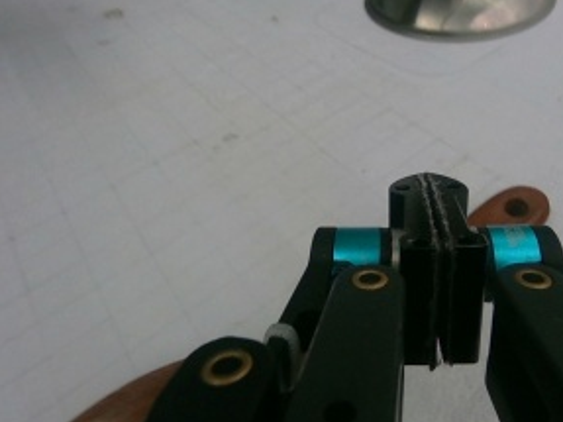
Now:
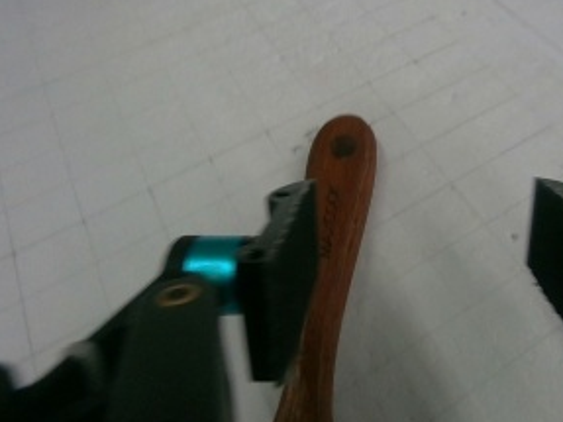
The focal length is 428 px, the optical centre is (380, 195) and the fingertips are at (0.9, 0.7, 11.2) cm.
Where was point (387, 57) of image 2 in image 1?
[280, 88]
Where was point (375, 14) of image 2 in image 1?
[272, 66]
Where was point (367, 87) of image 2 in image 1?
[266, 107]
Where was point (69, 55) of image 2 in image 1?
[51, 121]
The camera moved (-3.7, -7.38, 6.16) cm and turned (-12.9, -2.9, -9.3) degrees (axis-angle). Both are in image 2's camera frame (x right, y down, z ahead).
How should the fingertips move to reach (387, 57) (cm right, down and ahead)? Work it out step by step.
Match in image 1: (280, 88)
Lens distortion: small
Corrected for the turn = (280, 88) rotated by (12.9, 2.9, 9.3) degrees = (323, -35)
Shift in y = -35 - 57 = -92 px
Pixels from centre = -35 - 195 = -230 px
Depth = (focal length * move down - pixels from centre * move ahead) / shift = (428 * (-7.38) - (-230) * 6.16) / (-92) = (-3158.64 - (-1416.8)) / (-92) = -1741.84 / (-92) = 18.9 cm
Right of the camera = (x - centre x) * depth / focal length = (387 - 380) * 18.9 / 428 = 0.3 cm
Down from the camera = (y - centre y) * depth / focal length = (57 - 195) * 18.9 / 428 = -6.1 cm
Offset = (right, down, depth) - fingertips = (0.3, -6.1, 18.9) - (0.9, 0.7, 11.2) = (-0.6, -6.8, 7.7) cm
Would the fingertips close on that exact spot? no
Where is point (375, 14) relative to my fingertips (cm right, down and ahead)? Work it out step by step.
Match in image 1: (272, 66)
Lens distortion: small
Corrected for the turn = (272, 66) rotated by (12.9, 2.9, 9.3) degrees = (317, -63)
Shift in y = -63 - 14 = -77 px
Pixels from centre = -63 - 195 = -258 px
Depth = (focal length * move down - pixels from centre * move ahead) / shift = (428 * (-7.38) - (-258) * 6.16) / (-77) = (-3158.64 - (-1589.28)) / (-77) = -1569.36 / (-77) = 20.4 cm
Right of the camera = (x - centre x) * depth / focal length = (375 - 380) * 20.4 / 428 = -0.2 cm
Down from the camera = (y - centre y) * depth / focal length = (14 - 195) * 20.4 / 428 = -8.6 cm
Offset = (right, down, depth) - fingertips = (-0.2, -8.6, 20.4) - (0.9, 0.7, 11.2) = (-1.1, -9.3, 9.2) cm
Would the fingertips close on that exact spot? no
